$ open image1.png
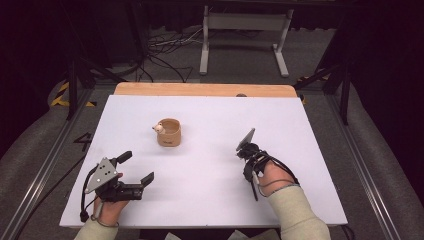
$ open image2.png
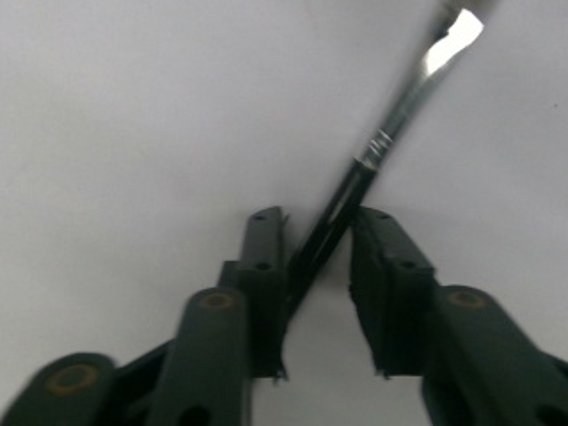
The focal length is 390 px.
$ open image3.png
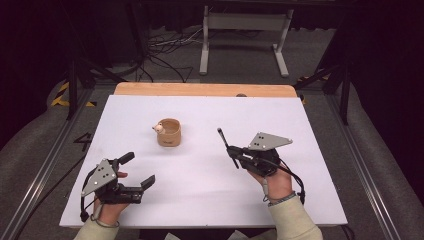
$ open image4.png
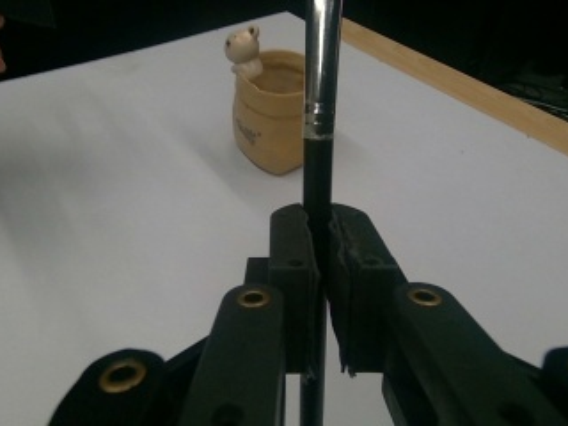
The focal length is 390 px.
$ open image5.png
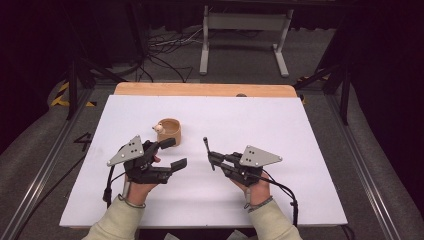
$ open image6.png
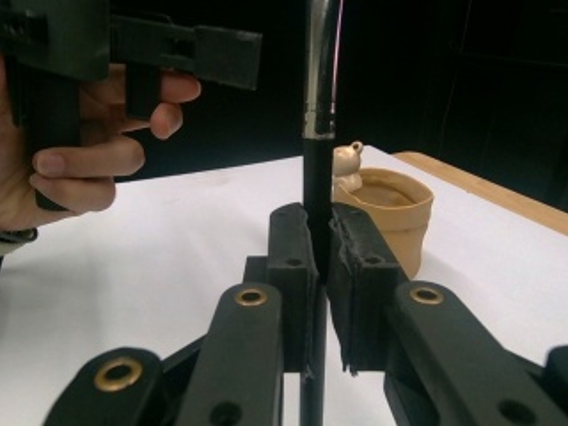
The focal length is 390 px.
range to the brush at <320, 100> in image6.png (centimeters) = 7.8
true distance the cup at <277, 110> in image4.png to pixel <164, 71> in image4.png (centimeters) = 23.4
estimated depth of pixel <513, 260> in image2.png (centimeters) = 11.1
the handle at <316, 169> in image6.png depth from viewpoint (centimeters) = 8.2
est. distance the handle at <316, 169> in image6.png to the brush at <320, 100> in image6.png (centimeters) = 1.4
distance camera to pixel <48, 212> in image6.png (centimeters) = 23.2
